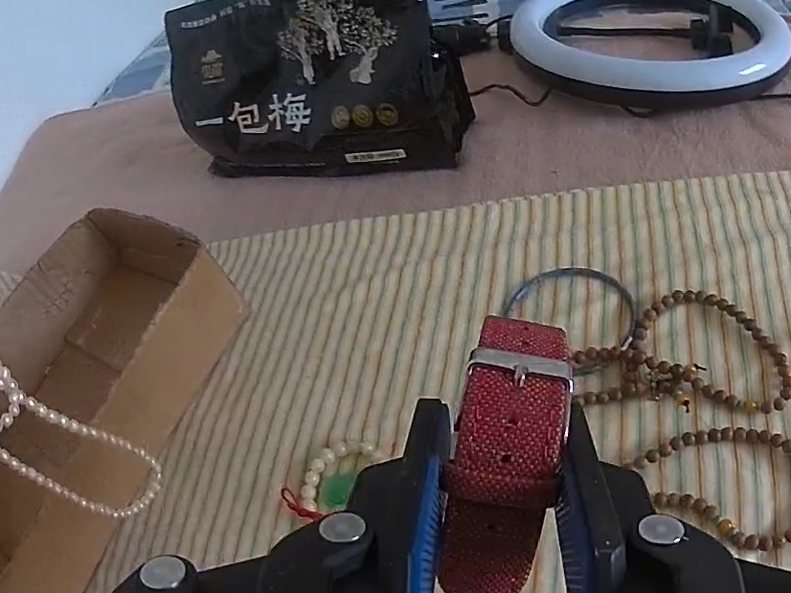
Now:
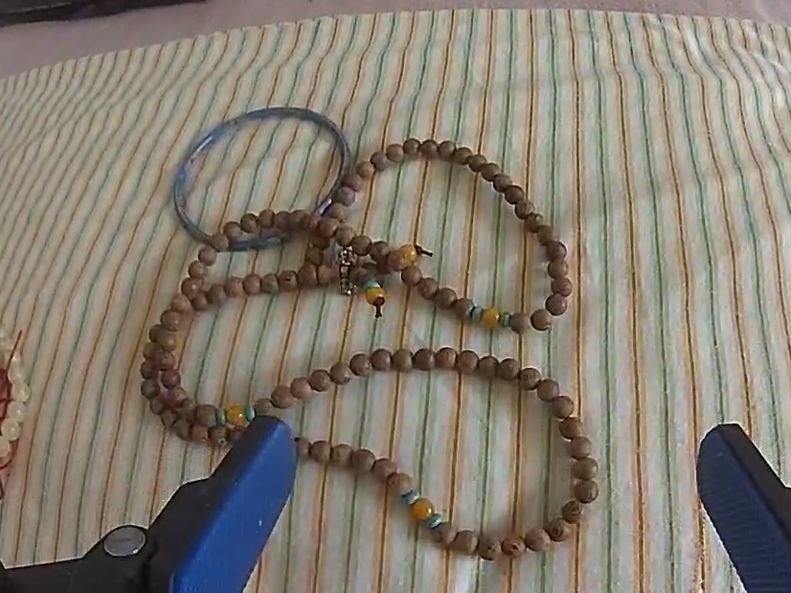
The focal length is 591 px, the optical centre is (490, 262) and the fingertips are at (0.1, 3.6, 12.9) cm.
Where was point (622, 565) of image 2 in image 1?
out of view
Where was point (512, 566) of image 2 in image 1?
[778, 552]
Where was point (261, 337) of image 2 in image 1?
[602, 433]
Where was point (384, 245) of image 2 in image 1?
[678, 366]
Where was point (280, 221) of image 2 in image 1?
[603, 355]
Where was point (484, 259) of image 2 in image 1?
[737, 369]
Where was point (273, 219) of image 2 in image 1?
[597, 354]
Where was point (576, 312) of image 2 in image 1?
out of view
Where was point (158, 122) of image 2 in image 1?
[467, 278]
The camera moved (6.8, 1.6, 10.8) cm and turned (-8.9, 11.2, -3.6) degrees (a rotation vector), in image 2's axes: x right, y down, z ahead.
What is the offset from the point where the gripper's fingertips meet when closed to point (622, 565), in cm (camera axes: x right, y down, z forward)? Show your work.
In image 1: out of view, so can't triangulate
Depth by eye ≈ 14.6 cm
Right of the camera ≈ 3.7 cm
Down from the camera ≈ 8.4 cm
Offset = (right, down, depth) − fingertips = (3.7, 8.4, 14.6) − (0.1, 3.6, 12.9) = (3.6, 4.8, 1.7) cm
Would closing now pinch that exact spot? no
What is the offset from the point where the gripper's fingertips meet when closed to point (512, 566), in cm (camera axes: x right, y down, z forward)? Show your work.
In image 1: (778, 552)
Lens distortion: too large to triangulate
Depth by eye ≈ 14.6 cm
Right of the camera ≈ 0.6 cm
Down from the camera ≈ 8.3 cm
Offset = (right, down, depth) − fingertips = (0.6, 8.3, 14.6) − (0.1, 3.6, 12.9) = (0.5, 4.7, 1.7) cm
Would closing now pinch that exact spot? no
